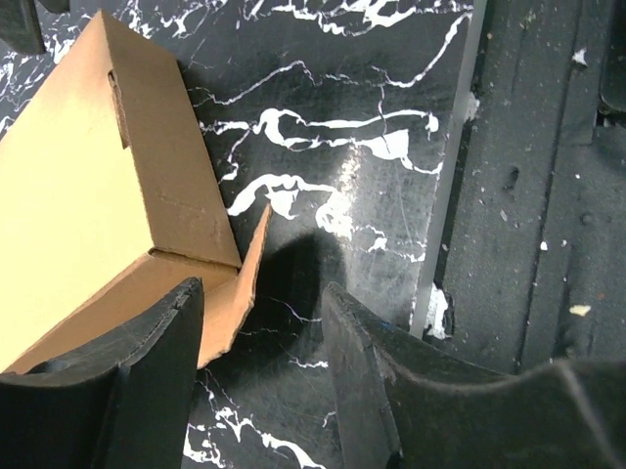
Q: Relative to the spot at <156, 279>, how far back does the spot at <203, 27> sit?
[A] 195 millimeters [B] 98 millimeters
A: [B] 98 millimeters
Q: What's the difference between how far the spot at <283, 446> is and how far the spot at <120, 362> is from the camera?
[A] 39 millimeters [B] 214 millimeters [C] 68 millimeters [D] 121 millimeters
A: [D] 121 millimeters
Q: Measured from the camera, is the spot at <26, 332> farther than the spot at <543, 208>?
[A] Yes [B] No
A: [A] Yes
